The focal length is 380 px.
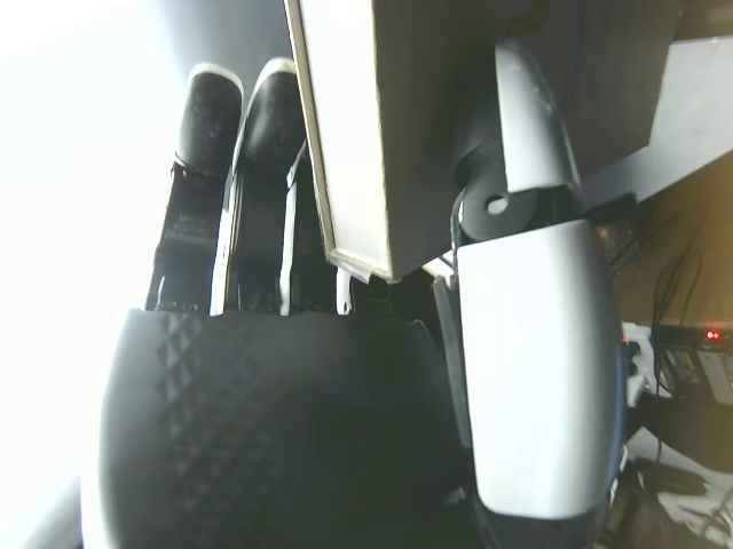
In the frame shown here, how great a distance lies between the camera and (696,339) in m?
0.680

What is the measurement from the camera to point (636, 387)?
89.1 cm

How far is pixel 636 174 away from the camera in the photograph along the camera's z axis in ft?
1.692

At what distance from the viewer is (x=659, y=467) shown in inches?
37.93
